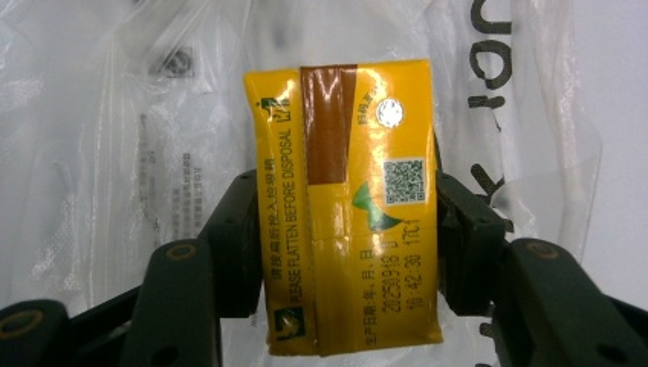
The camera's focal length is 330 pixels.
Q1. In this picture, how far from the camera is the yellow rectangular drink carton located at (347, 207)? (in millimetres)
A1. Roughly 68 mm from the viewpoint.

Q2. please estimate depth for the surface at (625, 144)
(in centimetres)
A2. Depth: 19.6 cm.

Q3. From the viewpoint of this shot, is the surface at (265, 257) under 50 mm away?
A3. Nope

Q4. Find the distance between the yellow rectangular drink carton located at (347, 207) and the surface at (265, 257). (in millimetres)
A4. Somewhere around 22 mm.

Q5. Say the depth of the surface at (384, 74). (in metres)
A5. About 0.064 m from the camera.

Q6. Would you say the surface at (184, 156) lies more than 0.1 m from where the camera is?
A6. Yep

